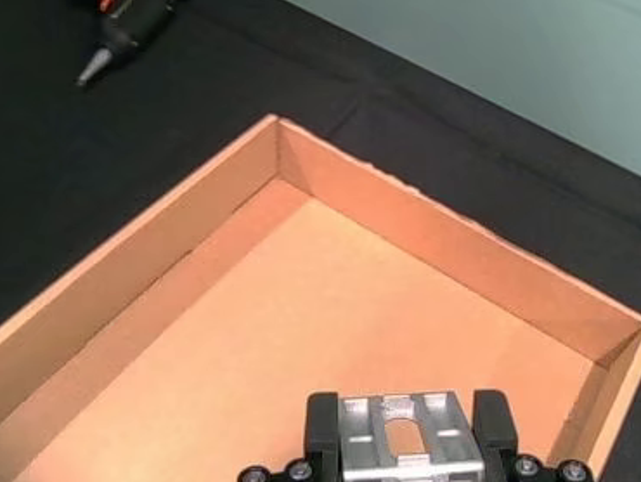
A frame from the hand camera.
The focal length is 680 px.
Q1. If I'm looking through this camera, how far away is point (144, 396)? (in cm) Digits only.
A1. 28.4

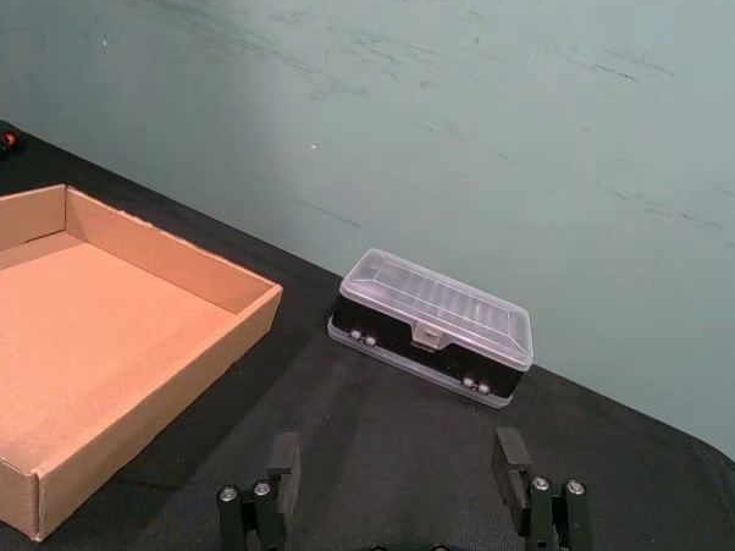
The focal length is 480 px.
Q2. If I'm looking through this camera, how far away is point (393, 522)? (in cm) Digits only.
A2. 25.8

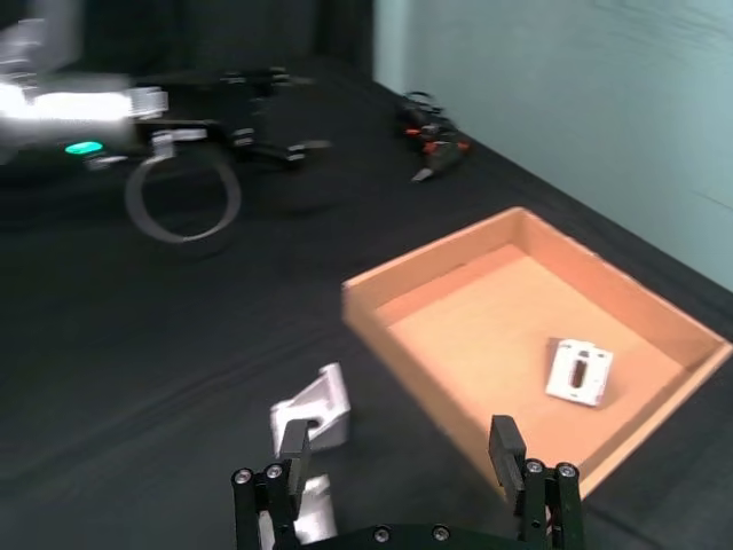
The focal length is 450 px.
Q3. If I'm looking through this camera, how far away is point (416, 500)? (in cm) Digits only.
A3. 26.5

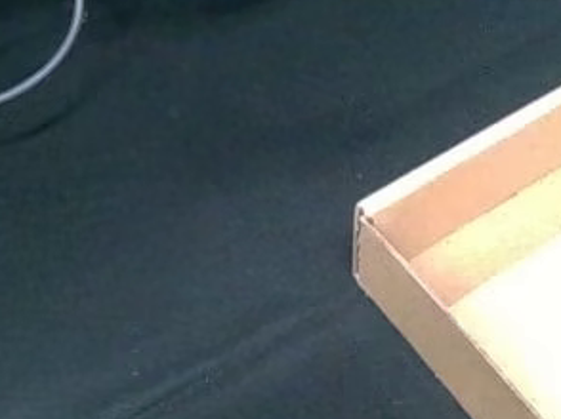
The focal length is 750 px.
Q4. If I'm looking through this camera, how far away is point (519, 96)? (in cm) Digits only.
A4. 30.4

